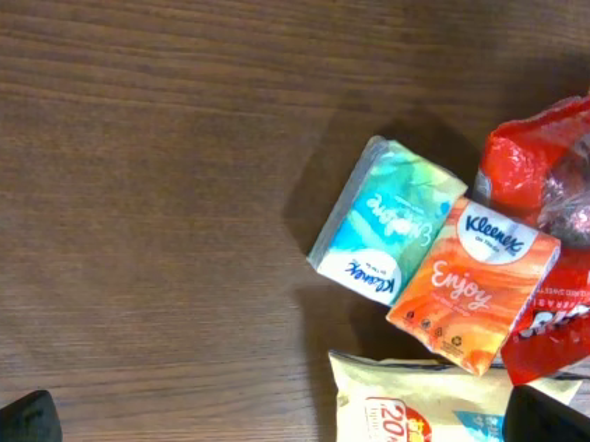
The orange Kleenex pack at (x=459, y=307) remains still. In the picture, must the red snack bag at (x=568, y=168) travel down or up to get to it?
down
With the red snack bag at (x=568, y=168) as the goal, is the required motion of the orange Kleenex pack at (x=459, y=307) to the left or to the right in the image?
right
If the red snack bag at (x=568, y=168) were picked up and set down at the teal tissue pack at (x=400, y=195), which way would it have moved across the image: left or right?
left
